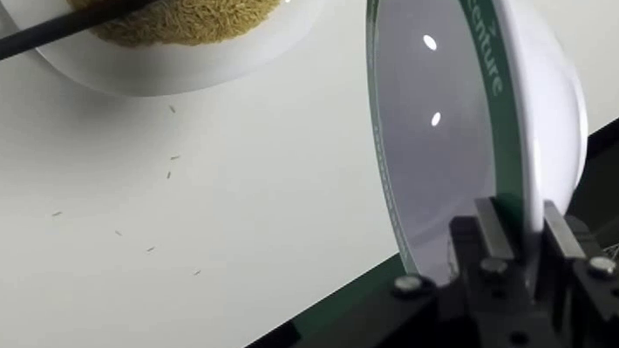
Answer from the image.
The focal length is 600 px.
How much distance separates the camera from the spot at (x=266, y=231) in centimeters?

64.9

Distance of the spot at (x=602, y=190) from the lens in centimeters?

174.6

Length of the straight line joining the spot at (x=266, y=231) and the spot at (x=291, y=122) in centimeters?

13.9

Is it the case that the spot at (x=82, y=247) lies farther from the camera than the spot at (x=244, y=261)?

no

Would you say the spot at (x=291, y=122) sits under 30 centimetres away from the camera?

no

